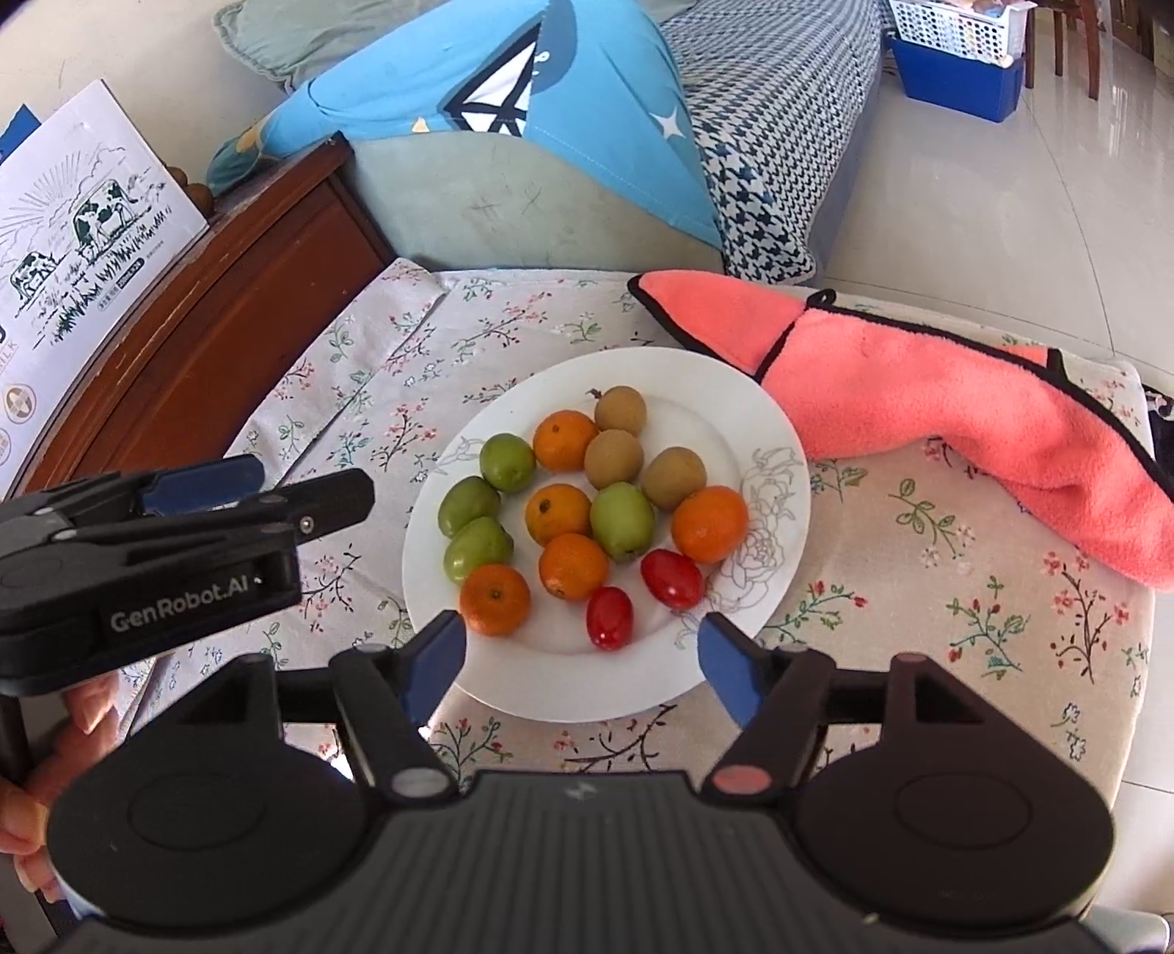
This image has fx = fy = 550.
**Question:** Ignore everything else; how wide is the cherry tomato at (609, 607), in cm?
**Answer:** 1.9 centimetres

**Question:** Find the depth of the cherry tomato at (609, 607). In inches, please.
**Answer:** 8.5 inches

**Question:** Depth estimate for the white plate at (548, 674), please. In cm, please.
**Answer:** 22.0 centimetres

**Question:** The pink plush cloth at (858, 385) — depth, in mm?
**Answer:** 221 millimetres

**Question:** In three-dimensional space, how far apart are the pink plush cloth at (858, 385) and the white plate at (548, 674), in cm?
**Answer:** 18.7 centimetres

